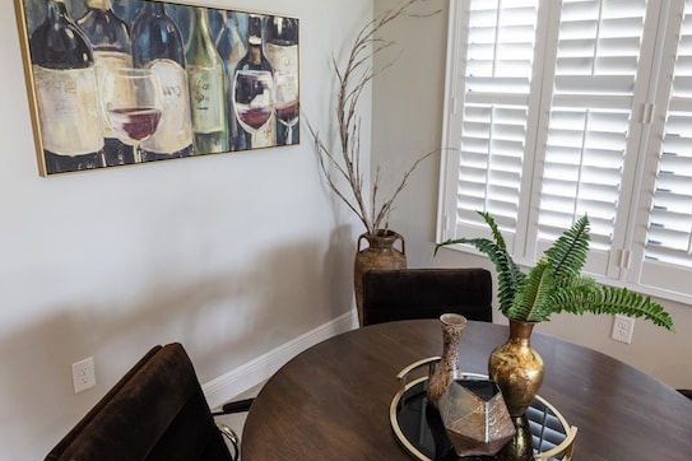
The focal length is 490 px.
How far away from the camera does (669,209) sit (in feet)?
6.41

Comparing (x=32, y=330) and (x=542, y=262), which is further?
(x=32, y=330)

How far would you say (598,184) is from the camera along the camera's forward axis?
209 cm

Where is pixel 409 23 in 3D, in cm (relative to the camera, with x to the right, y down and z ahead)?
(33, -108, 255)

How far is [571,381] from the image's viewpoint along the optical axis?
1.31m

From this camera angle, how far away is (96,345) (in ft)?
6.03

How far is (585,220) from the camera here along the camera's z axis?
1107mm

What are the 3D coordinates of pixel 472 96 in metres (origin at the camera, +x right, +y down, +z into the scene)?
(0.62, -0.66, 2.39)

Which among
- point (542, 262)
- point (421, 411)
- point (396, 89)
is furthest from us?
point (396, 89)

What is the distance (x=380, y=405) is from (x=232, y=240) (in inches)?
49.1

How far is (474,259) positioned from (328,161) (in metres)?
0.93

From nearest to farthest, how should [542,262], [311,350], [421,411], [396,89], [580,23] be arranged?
[542,262]
[421,411]
[311,350]
[580,23]
[396,89]

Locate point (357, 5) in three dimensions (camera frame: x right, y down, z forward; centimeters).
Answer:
(6, -118, 257)

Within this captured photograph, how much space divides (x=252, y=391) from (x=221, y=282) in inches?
24.4

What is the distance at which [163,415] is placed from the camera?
3.59 feet

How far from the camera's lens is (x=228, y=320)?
2317 mm

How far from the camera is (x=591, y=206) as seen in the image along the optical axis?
2.13 m

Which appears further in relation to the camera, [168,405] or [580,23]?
[580,23]

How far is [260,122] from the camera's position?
2.20 meters

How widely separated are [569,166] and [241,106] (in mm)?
1453

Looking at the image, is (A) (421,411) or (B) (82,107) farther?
(B) (82,107)

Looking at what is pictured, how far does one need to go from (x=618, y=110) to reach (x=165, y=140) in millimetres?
1818

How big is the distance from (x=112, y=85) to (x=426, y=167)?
158cm
